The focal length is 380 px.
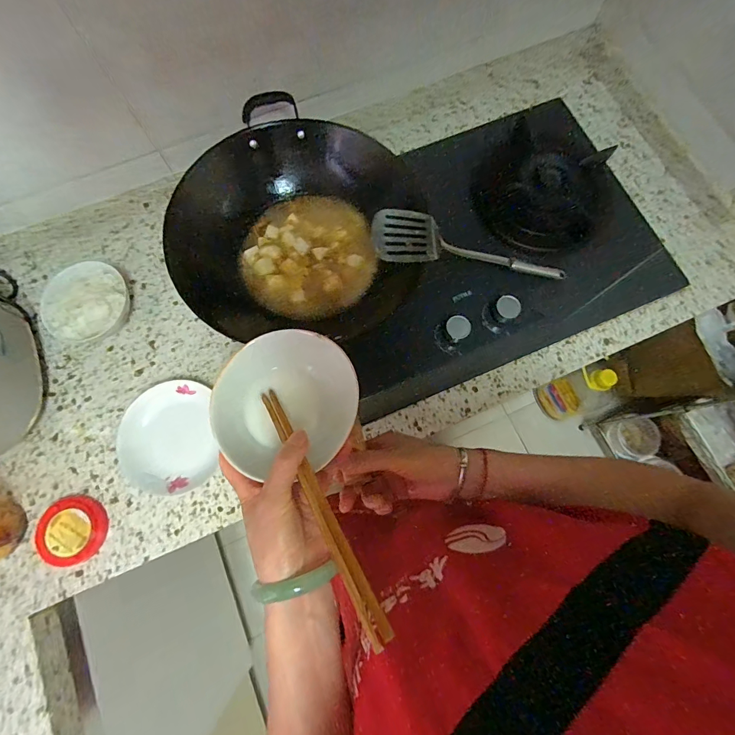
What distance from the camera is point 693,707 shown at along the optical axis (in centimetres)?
16.2

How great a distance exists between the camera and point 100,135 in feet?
1.97

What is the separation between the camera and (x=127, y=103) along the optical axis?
1.859 ft

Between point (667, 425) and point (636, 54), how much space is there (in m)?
1.00

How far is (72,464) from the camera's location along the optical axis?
600 mm

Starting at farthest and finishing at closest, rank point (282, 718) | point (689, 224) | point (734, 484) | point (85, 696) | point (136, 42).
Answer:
point (734, 484) → point (689, 224) → point (85, 696) → point (136, 42) → point (282, 718)

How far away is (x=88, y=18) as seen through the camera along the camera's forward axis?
477 mm

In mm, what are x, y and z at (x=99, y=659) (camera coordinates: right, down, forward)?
(-440, 479, 625)

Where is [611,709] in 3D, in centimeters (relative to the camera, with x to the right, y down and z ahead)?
(11.1, 15.5, 17.3)

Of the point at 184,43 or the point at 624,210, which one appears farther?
the point at 624,210

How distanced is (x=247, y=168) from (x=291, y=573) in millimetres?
551

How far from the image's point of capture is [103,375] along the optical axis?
2.085 feet

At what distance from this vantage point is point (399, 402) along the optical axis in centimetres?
61.4

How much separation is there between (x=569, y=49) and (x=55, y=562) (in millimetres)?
1289

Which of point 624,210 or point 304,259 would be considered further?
point 624,210

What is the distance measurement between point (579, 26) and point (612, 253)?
476 mm

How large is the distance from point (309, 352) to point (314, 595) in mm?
200

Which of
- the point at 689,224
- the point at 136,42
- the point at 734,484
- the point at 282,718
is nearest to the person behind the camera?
the point at 282,718

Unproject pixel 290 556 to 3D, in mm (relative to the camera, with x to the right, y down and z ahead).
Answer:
(-57, 140, 282)

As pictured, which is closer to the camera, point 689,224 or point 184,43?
point 184,43

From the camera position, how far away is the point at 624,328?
646 mm

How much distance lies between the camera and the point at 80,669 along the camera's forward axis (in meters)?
0.59

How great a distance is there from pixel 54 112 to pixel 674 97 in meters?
1.00
